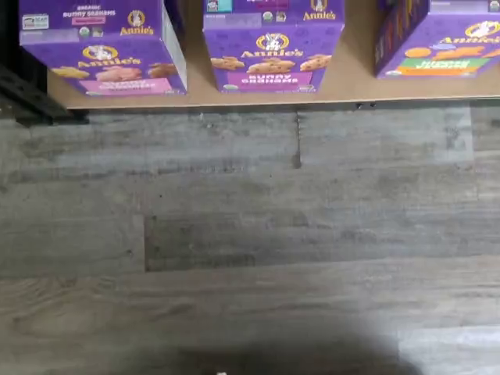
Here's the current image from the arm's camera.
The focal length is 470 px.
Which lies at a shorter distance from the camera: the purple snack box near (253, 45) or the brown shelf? the purple snack box
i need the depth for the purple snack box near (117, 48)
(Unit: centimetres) 47.8 cm
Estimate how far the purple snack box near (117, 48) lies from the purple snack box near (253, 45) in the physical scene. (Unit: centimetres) 13.8 cm
